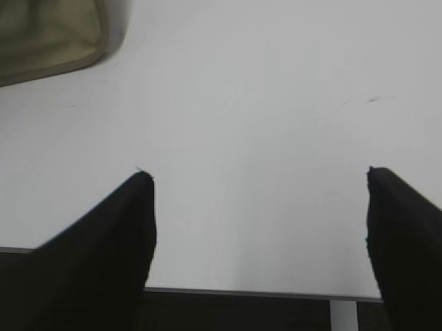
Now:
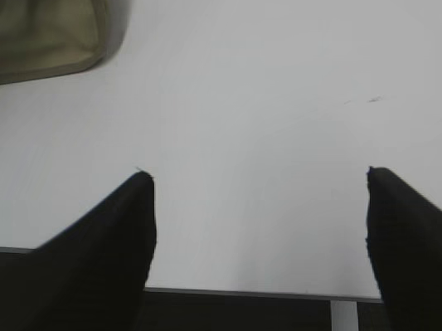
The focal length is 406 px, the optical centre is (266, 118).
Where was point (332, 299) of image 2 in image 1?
[332, 299]
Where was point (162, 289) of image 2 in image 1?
[163, 288]
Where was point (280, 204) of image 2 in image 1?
[281, 203]
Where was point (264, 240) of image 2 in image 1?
[264, 238]
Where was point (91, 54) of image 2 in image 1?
[94, 49]
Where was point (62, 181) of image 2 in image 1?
[63, 178]
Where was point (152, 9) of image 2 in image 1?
[153, 7]
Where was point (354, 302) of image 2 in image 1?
[354, 302]
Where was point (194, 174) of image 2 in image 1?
[195, 172]
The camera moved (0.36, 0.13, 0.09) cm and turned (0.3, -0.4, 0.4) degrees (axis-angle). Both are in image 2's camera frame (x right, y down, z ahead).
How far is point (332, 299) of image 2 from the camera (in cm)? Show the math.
In image 1: (332, 299)
Lens distortion: small
Without the rotation = (332, 299) rotated by (-0.3, 0.4, -0.4) degrees = (336, 301)
Parallax in x = 336 − 332 = 4 px, too small to triangulate
Depth by eye ≈ 33.0 cm
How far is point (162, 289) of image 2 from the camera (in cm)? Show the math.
In image 1: (163, 288)
Lens distortion: small
Without the rotation = (163, 288) rotated by (-0.3, 0.4, -0.4) degrees = (167, 291)
Parallax in x = 167 − 162 = 5 px, too small to triangulate
Depth by eye ≈ 33.3 cm
